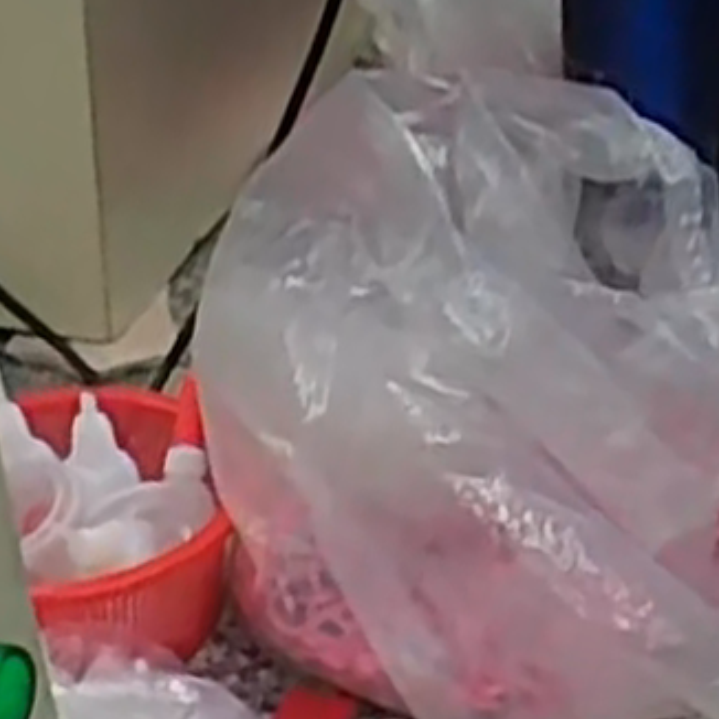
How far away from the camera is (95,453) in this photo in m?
0.66

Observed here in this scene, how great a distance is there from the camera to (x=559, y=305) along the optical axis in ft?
1.86

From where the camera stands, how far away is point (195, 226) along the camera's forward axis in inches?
40.78

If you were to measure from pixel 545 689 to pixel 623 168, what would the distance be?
217mm

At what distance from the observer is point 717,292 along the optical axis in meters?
0.57

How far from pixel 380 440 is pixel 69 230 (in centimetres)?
40.4

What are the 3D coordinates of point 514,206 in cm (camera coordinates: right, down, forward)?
(6.0, -5.8, 61.3)

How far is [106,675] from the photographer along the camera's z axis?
0.58 meters

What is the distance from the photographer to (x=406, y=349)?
55.7 cm

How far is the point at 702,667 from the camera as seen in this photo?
473 millimetres

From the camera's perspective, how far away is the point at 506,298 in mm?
553

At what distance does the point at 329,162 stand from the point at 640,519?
171mm

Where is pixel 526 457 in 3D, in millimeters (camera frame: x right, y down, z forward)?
(55, 33, 525)

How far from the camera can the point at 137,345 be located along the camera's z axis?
88.0cm

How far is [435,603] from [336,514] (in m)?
0.05

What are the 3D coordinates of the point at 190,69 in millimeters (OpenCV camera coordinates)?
(-97, -169, 975)
